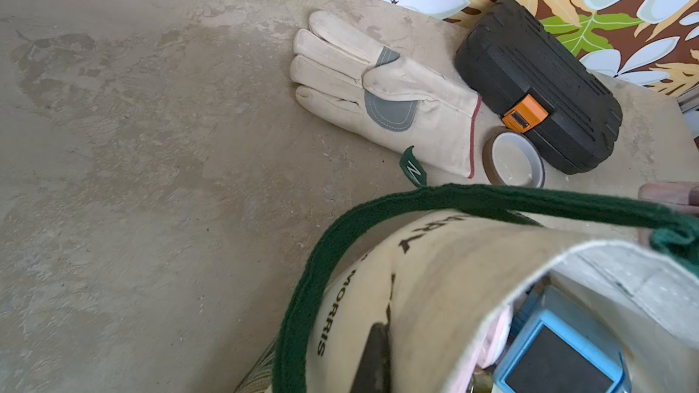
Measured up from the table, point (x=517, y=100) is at 43 mm.
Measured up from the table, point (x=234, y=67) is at 0 mm.
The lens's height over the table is 317 mm.
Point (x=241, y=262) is 0 mm above the table.
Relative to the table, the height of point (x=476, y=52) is 48 mm.
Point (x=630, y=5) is 115 mm above the table.
